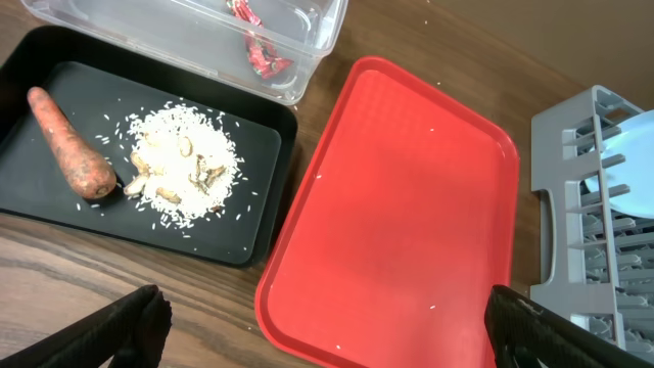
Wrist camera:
Q1. Any idea how far the spot at (209, 251) is from the spot at (304, 242) in mm?
A1. approx. 98 millimeters

Q2. Let me know the depth of the spot at (209, 251). Answer in mm.
A2. approx. 329 millimeters

Q3. distance camera the spot at (104, 134)
Answer in mm.
A3. approx. 333 millimeters

